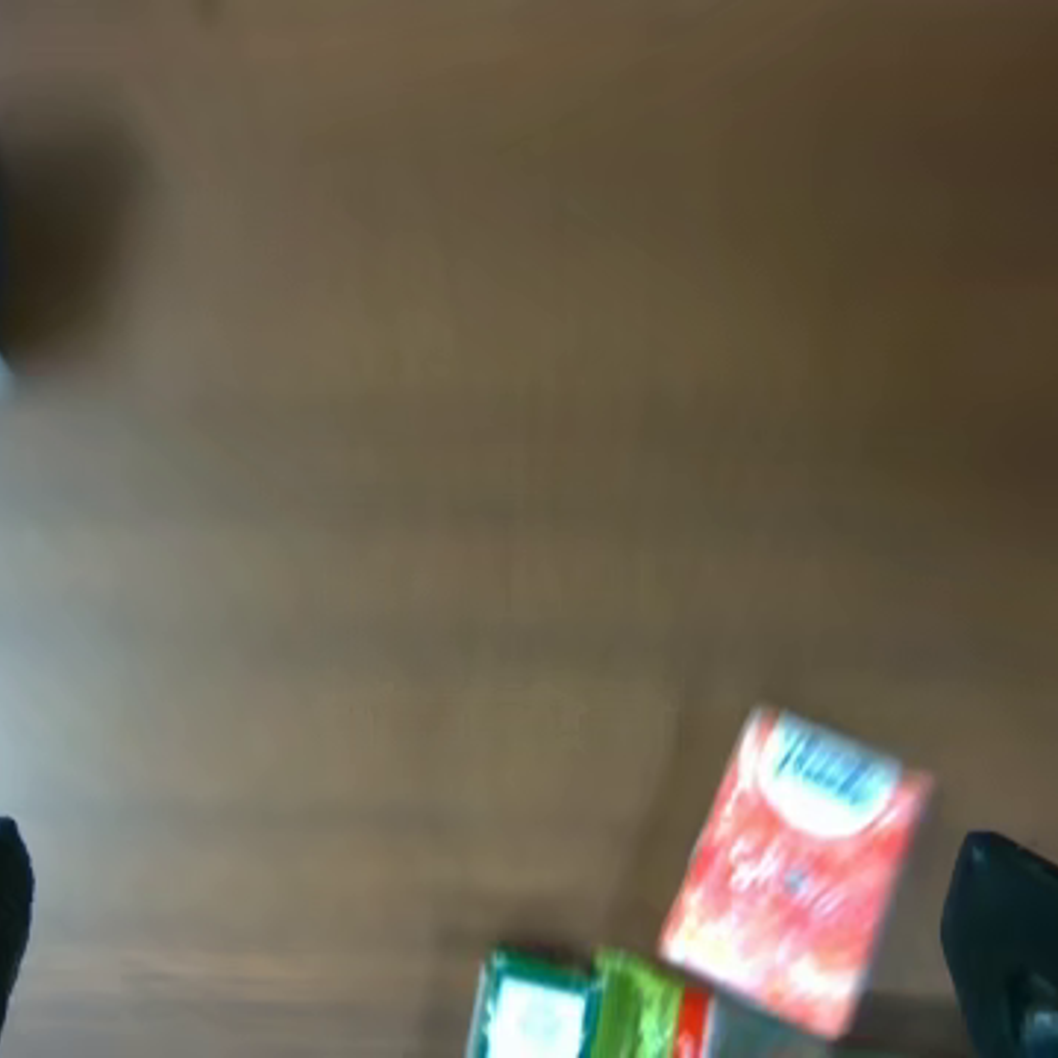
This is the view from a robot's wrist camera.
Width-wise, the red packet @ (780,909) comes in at 2.0 in.
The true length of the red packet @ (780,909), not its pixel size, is 3.0 in.
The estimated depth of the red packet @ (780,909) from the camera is 10.2 in.
